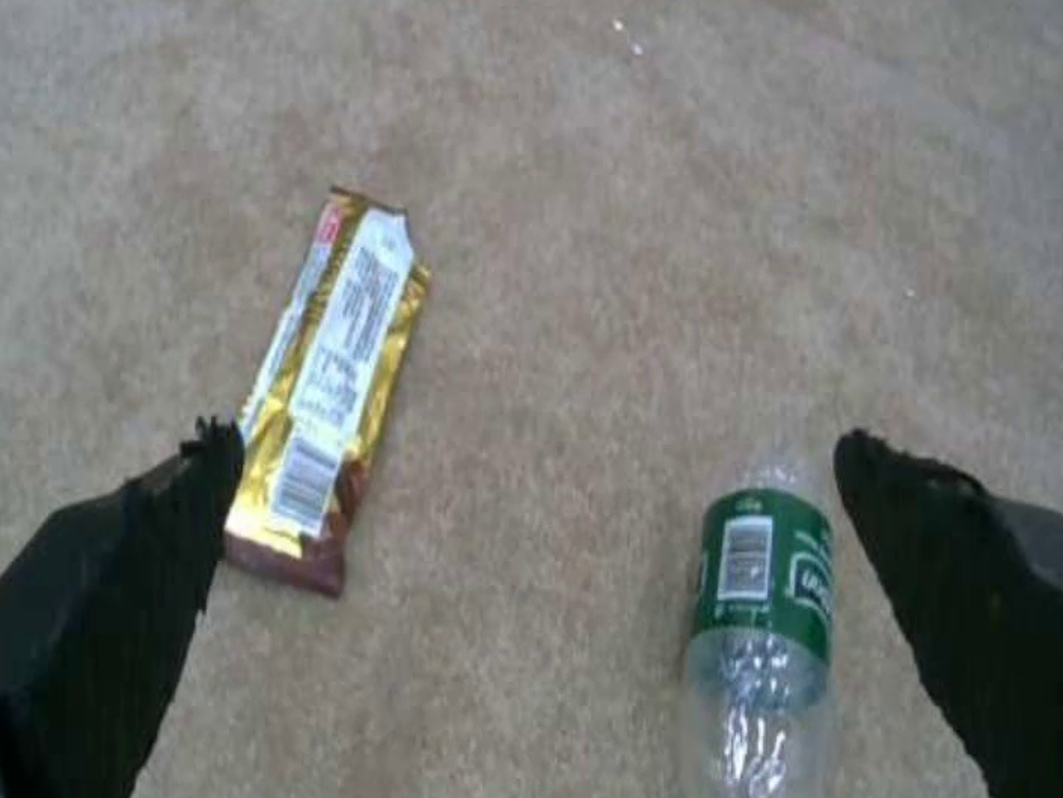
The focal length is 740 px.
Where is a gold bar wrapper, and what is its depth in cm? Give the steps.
Pixel: (330, 386)
Edge pixels: (267, 577), (376, 202)
Size in the image = √((376 − 267)² + (577 − 202)²) = 391 px
Physical size ≈ 19.2 cm
Distance = focal length × physical size ÷ size in the image = 740 × 19.2 ÷ 391 = 36.3 cm
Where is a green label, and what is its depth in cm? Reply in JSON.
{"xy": [762, 620], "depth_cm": 29.7}
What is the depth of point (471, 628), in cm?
33.7
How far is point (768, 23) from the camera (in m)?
0.65
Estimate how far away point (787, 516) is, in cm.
31.5
